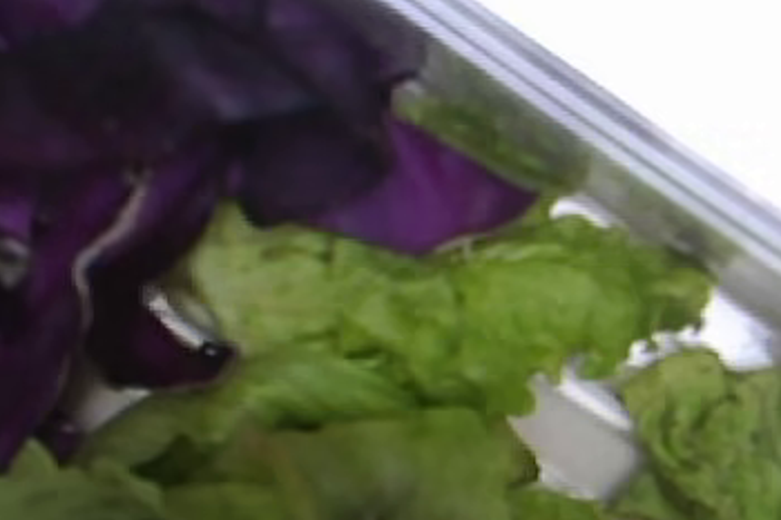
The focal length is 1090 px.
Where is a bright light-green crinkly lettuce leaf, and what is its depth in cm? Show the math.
Location: (460, 324)
Opposite edges: (210, 311), (696, 317)
Span in the image = √((696 − 210)² + (317 − 311)²) = 486 px
True span ≈ 5.8 cm
Depth = focal length × true span ÷ span in the image = 1090 × 5.8 ÷ 486 = 13.0 cm
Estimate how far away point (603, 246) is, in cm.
13.2
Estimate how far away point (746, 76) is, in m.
0.14
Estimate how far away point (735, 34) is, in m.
0.13
